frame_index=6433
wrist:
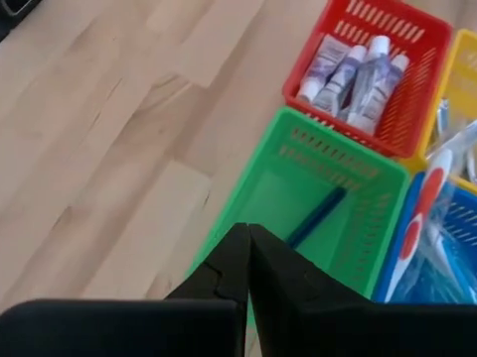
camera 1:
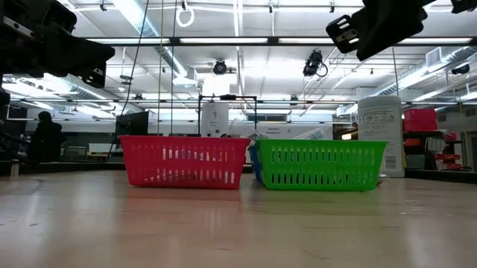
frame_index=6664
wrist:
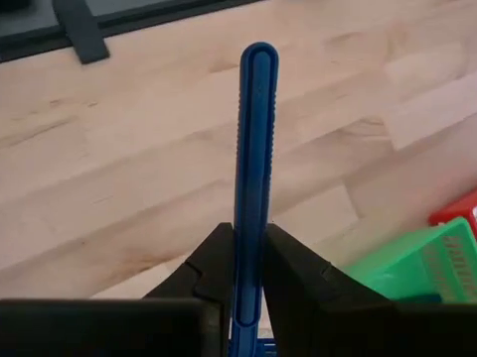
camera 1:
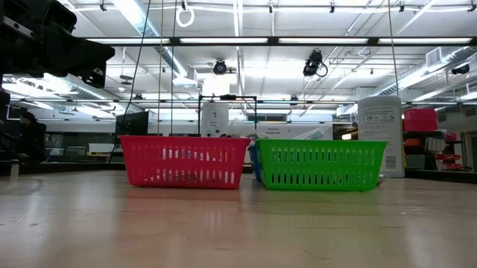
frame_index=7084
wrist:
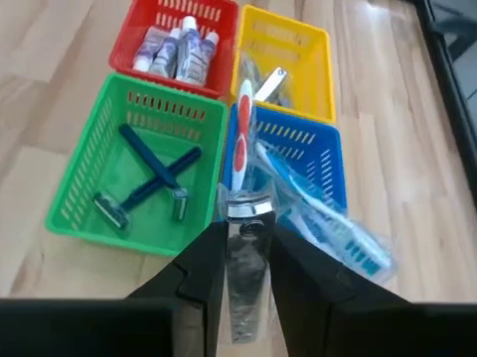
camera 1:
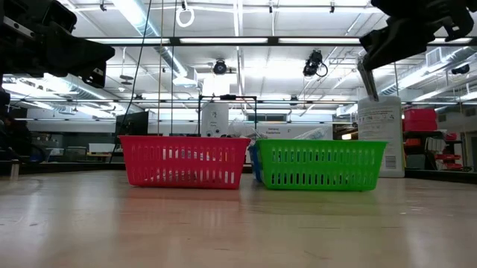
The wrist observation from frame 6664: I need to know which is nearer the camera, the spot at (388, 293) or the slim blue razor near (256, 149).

The slim blue razor near (256, 149).

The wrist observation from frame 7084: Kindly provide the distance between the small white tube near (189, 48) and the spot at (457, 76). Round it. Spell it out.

Forty-three centimetres.

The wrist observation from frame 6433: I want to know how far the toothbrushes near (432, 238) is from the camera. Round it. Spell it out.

Twenty-four centimetres.

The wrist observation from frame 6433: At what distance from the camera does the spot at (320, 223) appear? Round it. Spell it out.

Twenty-eight centimetres.

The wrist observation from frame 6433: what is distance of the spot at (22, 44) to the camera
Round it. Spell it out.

Twenty-nine centimetres.

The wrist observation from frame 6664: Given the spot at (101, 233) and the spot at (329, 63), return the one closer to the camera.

The spot at (101, 233).

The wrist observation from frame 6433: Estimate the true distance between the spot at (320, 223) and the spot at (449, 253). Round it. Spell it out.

Nine centimetres.

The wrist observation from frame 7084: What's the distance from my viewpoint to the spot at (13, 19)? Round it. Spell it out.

Thirty-five centimetres.

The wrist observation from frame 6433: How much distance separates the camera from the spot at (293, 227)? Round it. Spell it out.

Twenty-eight centimetres.

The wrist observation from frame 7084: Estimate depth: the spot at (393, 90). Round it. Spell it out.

Forty-nine centimetres.

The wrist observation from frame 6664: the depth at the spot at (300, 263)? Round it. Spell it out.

Eight centimetres.

